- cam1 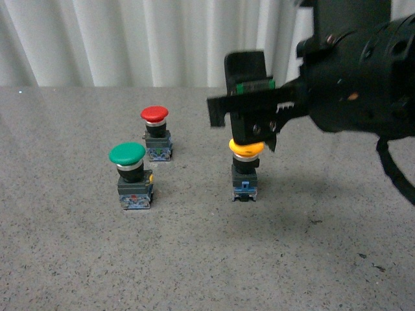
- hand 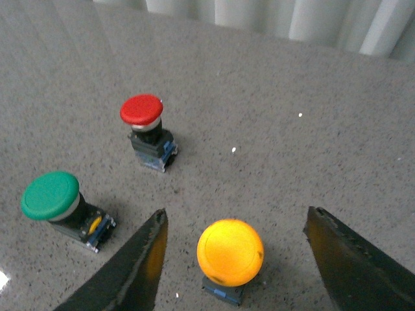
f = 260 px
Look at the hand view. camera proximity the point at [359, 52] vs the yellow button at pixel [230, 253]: yellow button at pixel [230, 253]
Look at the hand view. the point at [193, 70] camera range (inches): 15.3
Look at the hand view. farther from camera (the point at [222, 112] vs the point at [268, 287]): point at [222, 112]
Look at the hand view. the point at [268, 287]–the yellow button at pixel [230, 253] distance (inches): 3.3
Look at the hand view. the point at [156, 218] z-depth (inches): 3.6
